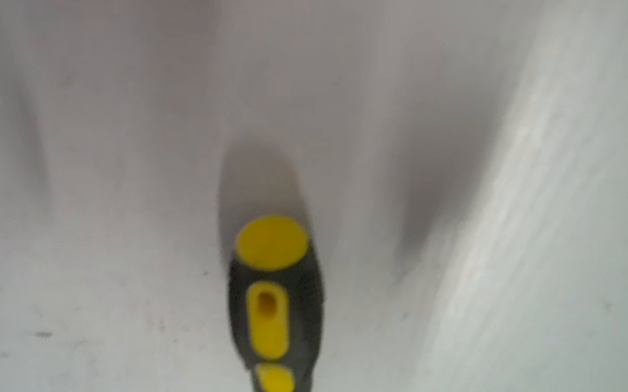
Point (198, 363) sits 156mm from the camera.
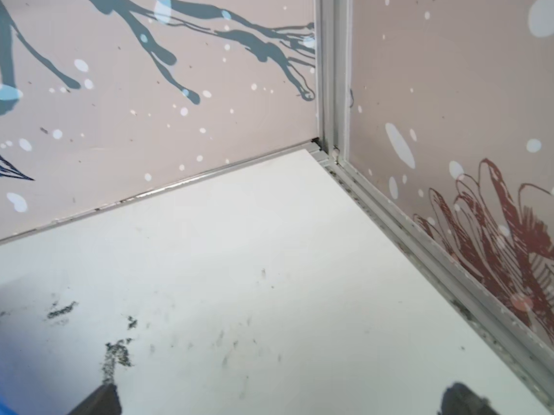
Point (111, 334) sits 297mm from the camera.
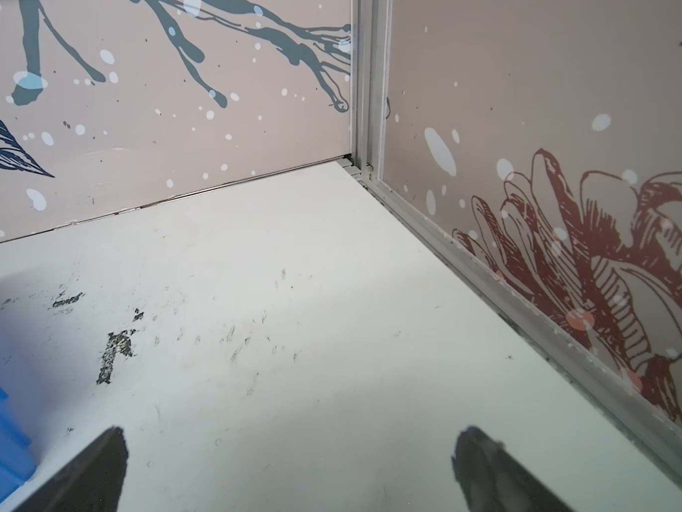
Point (582, 186) sits 274mm from the camera.
